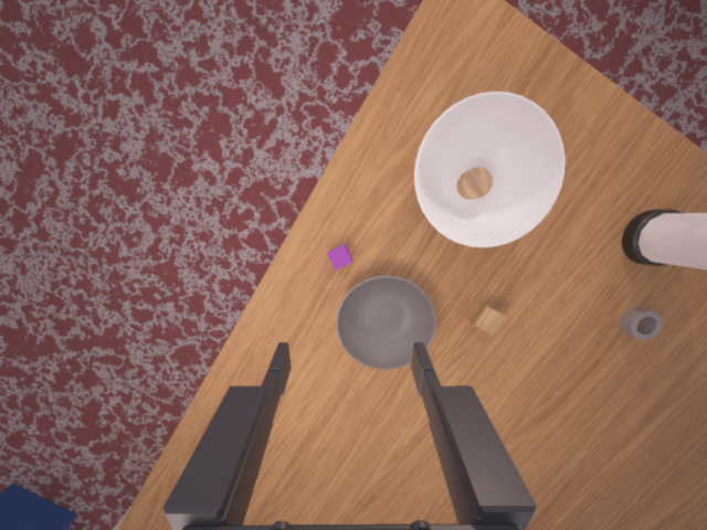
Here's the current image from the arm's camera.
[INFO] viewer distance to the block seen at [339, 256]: 39.5cm.
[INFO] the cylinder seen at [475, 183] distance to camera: 37.7cm.
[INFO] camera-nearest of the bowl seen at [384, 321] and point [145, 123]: The bowl seen at [384, 321].
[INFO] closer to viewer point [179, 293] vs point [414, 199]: Point [414, 199].
